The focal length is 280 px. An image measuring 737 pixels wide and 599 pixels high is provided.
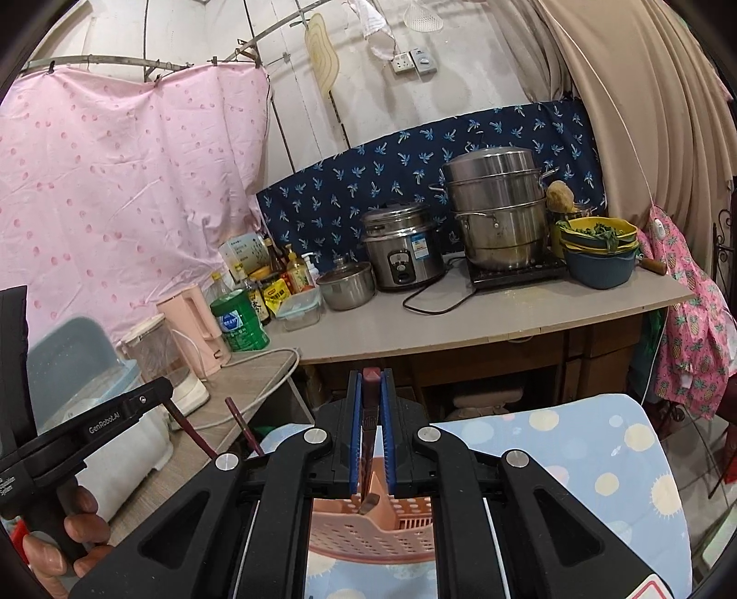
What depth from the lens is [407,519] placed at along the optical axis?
273 millimetres

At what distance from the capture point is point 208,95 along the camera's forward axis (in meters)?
0.766

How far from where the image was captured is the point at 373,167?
996 mm

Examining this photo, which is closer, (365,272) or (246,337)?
(246,337)

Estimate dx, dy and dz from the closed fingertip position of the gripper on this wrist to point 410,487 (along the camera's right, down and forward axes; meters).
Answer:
(0.009, 0.010, -0.065)

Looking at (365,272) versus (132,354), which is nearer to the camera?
(132,354)

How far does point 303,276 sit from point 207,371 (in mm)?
546

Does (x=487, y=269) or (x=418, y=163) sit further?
(x=418, y=163)

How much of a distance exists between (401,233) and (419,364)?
381 mm

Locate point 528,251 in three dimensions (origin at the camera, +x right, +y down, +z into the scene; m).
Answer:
(0.421, -0.156, 0.669)

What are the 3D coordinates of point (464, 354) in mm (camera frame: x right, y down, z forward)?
(236, 112, 685)

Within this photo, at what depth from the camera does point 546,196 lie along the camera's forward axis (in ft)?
2.298

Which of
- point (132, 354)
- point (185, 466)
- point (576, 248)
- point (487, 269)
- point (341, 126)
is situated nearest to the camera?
point (185, 466)

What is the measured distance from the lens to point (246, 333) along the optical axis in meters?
0.775

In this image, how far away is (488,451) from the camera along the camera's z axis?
339 millimetres

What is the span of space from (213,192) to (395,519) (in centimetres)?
114.8

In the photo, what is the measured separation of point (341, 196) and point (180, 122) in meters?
0.751

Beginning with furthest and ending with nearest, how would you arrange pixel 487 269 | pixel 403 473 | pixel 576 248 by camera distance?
pixel 487 269 > pixel 576 248 > pixel 403 473

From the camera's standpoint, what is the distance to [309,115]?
1044mm

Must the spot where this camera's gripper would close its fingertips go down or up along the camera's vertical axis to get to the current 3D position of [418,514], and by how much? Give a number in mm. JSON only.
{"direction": "down", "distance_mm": 200}

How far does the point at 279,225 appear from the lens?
1.218 m

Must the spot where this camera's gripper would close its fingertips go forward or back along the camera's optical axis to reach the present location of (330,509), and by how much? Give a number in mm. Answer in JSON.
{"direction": "forward", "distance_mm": 123}

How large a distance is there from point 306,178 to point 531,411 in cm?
112.4

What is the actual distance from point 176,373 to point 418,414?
71.0 cm

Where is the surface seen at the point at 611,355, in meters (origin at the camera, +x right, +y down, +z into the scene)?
(0.693, 0.132, 0.593)

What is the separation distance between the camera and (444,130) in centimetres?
86.5

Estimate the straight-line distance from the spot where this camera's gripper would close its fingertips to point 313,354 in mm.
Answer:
593
